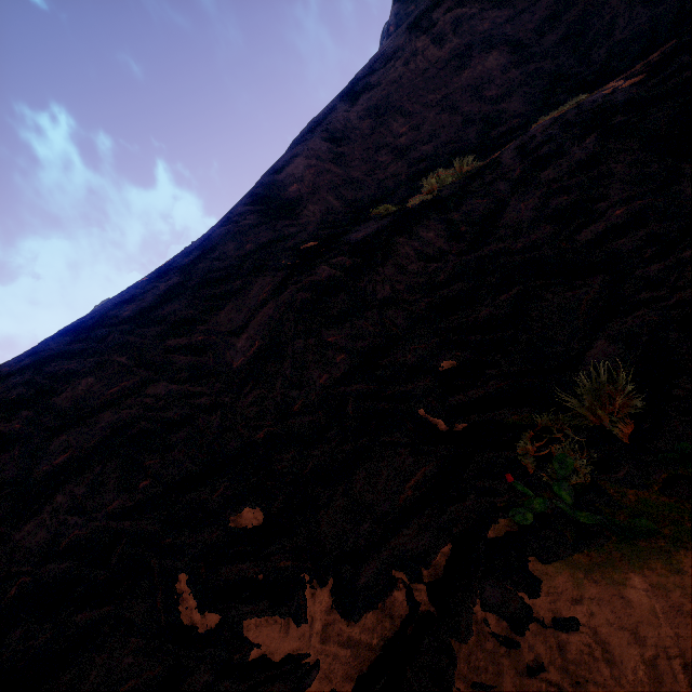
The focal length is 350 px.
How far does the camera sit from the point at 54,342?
283 inches

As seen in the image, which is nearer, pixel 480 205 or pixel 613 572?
pixel 613 572

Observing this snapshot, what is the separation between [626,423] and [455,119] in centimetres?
949

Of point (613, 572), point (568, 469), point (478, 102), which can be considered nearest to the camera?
point (613, 572)

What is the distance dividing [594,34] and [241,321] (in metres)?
11.5

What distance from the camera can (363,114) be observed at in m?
10.6

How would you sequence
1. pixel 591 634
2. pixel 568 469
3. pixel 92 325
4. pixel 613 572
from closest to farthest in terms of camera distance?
pixel 591 634
pixel 613 572
pixel 568 469
pixel 92 325

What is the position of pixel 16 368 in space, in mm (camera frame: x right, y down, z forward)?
(-6345, 427, 6668)

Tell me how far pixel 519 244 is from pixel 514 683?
17.1 ft

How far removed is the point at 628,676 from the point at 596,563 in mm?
644

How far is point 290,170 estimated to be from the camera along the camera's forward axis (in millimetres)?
9914

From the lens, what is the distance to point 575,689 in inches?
75.2

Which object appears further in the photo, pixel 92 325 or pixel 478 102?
pixel 478 102

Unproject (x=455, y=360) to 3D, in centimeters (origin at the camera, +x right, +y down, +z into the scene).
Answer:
(145, 19, 456)

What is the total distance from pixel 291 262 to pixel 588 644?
654 centimetres

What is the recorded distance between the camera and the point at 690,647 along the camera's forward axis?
1857 mm

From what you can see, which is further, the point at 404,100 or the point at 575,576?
the point at 404,100

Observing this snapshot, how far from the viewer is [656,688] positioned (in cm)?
179

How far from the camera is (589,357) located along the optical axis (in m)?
3.88

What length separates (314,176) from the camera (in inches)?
384

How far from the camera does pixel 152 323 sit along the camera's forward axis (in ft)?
22.4

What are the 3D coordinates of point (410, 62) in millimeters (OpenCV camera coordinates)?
(1987, -8767, 10688)

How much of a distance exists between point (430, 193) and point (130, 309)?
6.95 m
